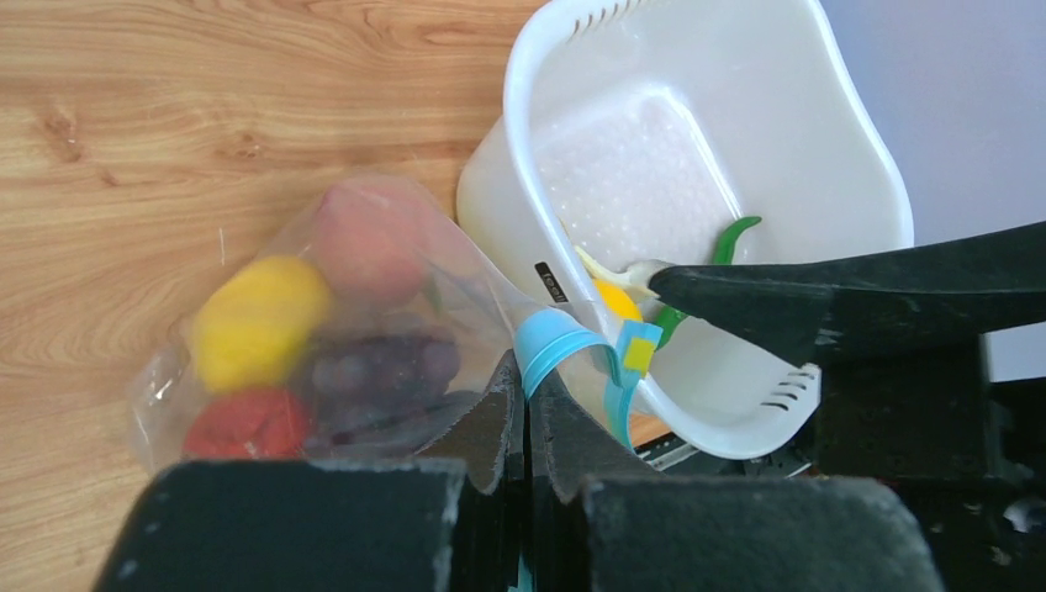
how wide would u say the lemon at pixel (259, 317) is -> 5.6cm
What length does the lemon at pixel (259, 317) have? -> 8.3cm
